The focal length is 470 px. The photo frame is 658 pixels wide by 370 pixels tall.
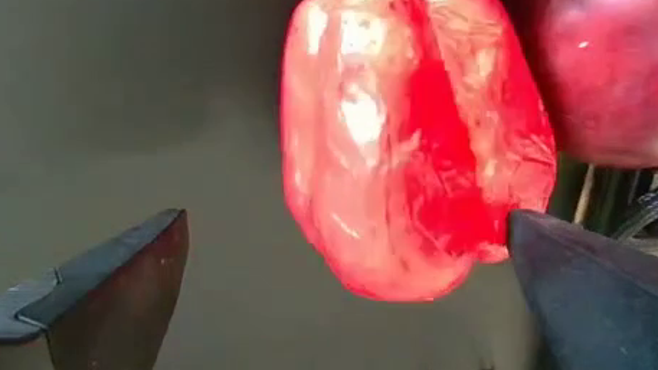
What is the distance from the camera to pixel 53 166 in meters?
0.165

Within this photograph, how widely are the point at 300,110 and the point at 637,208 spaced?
14.7 centimetres

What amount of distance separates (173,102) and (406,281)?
0.328 feet

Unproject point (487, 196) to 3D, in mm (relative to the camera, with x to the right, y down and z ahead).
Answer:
(42, 3, 124)

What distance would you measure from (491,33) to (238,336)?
0.167 m

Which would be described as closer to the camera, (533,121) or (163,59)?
(533,121)

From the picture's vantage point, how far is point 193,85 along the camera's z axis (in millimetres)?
160

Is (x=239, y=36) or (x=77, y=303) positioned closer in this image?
(x=77, y=303)

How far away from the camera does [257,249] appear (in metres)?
0.196

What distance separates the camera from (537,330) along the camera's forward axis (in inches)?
9.73

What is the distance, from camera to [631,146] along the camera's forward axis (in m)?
0.143

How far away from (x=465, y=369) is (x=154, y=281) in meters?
0.210

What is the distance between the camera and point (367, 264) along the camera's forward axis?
122 mm

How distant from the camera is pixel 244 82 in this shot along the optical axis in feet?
0.532

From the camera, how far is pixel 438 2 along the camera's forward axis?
11.9cm

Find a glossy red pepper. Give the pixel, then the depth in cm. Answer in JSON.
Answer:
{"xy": [412, 134], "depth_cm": 11.2}

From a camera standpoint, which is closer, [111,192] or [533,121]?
[533,121]

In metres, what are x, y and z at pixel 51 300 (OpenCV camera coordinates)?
(-0.038, 0.016, 0.064)
